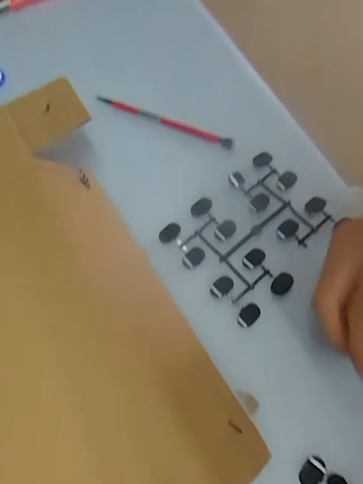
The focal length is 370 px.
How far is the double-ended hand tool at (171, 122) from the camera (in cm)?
34.5
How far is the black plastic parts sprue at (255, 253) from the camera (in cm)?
29.6
